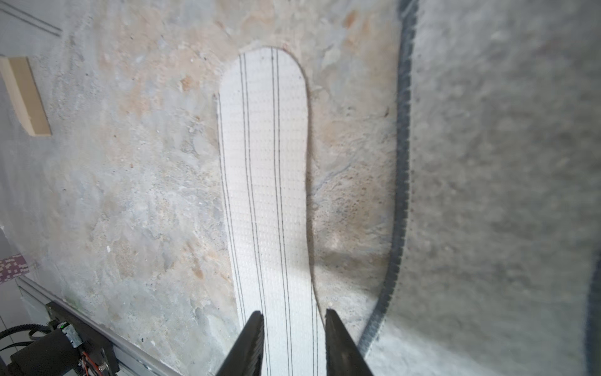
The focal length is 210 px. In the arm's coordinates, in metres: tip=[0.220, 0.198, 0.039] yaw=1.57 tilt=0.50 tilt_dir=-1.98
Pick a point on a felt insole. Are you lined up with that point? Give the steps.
Felt insole: pixel (488, 195)
Spot straight below the gripper: (314, 282)
Error right in the picture ≈ 0.065 m
Error up in the picture ≈ 0.056 m
Picture right, in the arm's axes = (cos(yaw), sin(yaw)) = (cos(1.57), sin(1.57)) = (0.001, 1.000)
Picture up, in the arm's axes = (-sin(yaw), cos(yaw)) = (-1.000, 0.001)
Move = error right * picture right + error up * picture up = 0.065 * (0.001, 1.000) + 0.056 * (-1.000, 0.001) = (-0.056, 0.065) m
Target = tip + move = (0.220, 0.198) + (-0.056, 0.065) = (0.164, 0.263) m
Length of the move = sqrt((-0.056)^2 + 0.065^2) = 0.086 m
Lined up (within 0.02 m)? 0.086 >= 0.02, so no
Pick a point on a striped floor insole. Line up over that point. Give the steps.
Striped floor insole: pixel (266, 195)
Spot straight below the gripper: (314, 282)
Error right in the picture ≈ -0.029 m
Error up in the picture ≈ 0.045 m
Picture right, in the arm's axes = (cos(yaw), sin(yaw)) = (cos(1.57), sin(1.57)) = (0.001, 1.000)
Picture up, in the arm's axes = (-sin(yaw), cos(yaw)) = (-1.000, 0.001)
Move = error right * picture right + error up * picture up = -0.029 * (0.001, 1.000) + 0.045 * (-1.000, 0.001) = (-0.045, -0.029) m
Target = tip + move = (0.220, 0.198) + (-0.045, -0.029) = (0.175, 0.169) m
Length of the move = sqrt((-0.045)^2 + (-0.029)^2) = 0.054 m
Lined up already (within 0.02 m)? 0.054 >= 0.02, so no
